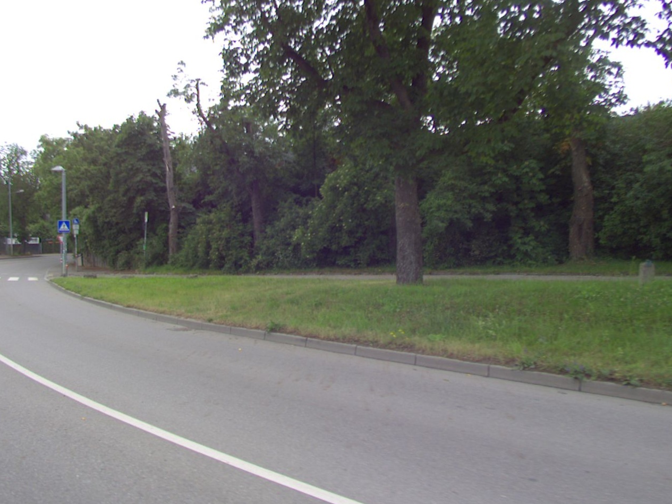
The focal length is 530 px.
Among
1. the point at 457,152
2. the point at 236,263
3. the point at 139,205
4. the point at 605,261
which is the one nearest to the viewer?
the point at 457,152

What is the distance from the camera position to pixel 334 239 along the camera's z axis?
76.6 ft

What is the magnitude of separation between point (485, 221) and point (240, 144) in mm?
11120

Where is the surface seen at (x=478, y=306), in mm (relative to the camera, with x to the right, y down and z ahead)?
(2288, 865, 9027)

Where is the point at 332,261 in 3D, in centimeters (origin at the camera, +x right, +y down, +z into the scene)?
(-23, 41, 2385)

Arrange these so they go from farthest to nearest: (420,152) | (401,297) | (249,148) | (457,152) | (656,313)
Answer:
(249,148)
(420,152)
(457,152)
(401,297)
(656,313)

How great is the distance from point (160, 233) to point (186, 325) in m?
20.8

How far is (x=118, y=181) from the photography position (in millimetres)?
30320

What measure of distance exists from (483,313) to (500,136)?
13.1 ft

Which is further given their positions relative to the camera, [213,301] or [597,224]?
[597,224]

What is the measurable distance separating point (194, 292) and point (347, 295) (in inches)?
252

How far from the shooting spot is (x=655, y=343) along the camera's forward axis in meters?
6.80

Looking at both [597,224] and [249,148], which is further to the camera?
[249,148]

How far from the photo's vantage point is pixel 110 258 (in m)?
34.7

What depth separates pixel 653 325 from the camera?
748cm

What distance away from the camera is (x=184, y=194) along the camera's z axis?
3242 centimetres

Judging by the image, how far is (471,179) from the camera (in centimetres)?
2143

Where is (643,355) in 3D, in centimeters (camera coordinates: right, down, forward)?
(346, 115, 655)

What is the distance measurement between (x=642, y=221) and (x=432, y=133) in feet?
37.2

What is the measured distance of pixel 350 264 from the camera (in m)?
23.4

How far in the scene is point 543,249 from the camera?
2099 cm

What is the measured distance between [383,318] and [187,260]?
1990 cm

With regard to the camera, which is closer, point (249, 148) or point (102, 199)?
point (249, 148)
